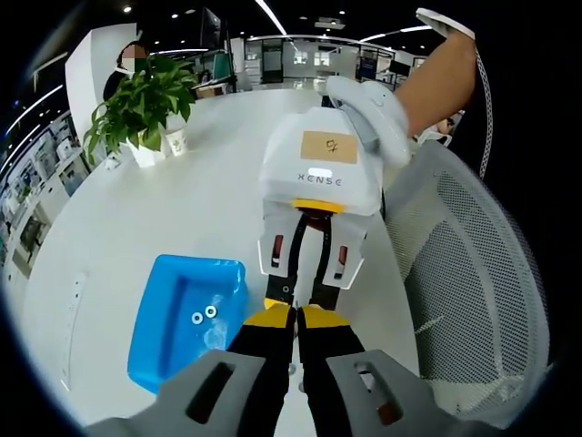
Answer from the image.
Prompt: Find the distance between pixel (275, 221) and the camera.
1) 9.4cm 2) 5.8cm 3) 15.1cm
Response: 3)

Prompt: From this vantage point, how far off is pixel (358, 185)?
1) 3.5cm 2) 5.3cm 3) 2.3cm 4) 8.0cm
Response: 4)

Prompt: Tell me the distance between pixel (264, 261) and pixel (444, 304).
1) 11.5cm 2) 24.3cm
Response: 2)

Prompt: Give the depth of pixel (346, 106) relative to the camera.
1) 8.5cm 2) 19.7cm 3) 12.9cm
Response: 1)

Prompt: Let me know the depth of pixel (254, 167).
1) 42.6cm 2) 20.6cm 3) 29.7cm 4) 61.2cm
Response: 1)

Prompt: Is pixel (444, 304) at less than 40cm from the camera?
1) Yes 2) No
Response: 1)

